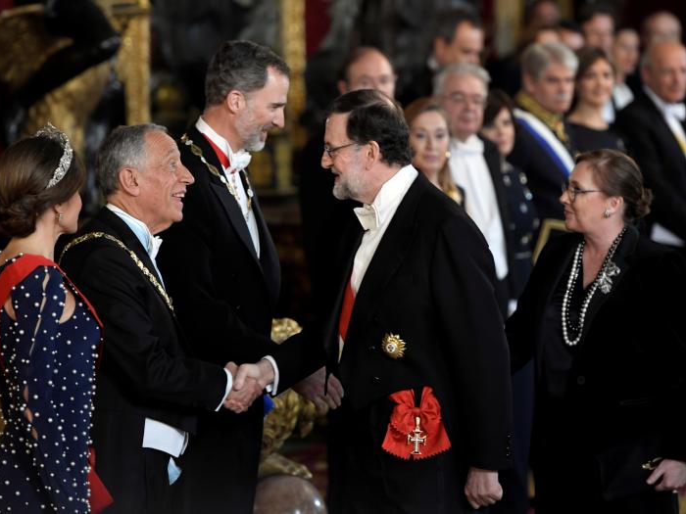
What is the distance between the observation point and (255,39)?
16422mm

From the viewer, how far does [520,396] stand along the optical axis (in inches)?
385

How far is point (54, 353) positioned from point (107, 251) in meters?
0.63

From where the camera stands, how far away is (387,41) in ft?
59.7

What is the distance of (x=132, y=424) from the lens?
6.67m

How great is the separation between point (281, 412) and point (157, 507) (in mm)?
2271

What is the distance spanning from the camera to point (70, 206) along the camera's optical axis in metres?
6.19

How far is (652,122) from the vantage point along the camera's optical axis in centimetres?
1363

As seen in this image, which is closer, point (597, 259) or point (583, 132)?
point (597, 259)

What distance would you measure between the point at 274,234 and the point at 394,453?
25.5 feet

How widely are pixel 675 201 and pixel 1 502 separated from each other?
7.77 m

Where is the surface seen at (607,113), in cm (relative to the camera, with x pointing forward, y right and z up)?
(1527, 160, 87)

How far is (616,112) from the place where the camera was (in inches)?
584

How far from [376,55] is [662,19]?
787 centimetres

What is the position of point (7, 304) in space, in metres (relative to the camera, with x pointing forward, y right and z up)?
(6.01, -0.80, -0.11)

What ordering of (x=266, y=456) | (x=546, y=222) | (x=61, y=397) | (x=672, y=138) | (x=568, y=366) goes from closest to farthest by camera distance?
1. (x=61, y=397)
2. (x=568, y=366)
3. (x=266, y=456)
4. (x=546, y=222)
5. (x=672, y=138)

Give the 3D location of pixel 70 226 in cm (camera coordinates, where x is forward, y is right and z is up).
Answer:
(625, -68, 8)

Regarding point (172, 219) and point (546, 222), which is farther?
point (546, 222)

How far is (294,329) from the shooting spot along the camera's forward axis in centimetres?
950

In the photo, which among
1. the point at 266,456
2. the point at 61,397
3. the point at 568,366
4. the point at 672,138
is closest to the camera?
the point at 61,397

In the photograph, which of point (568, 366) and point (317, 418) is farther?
point (317, 418)

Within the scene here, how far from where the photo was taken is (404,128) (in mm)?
6824

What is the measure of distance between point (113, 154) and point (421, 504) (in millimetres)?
1281
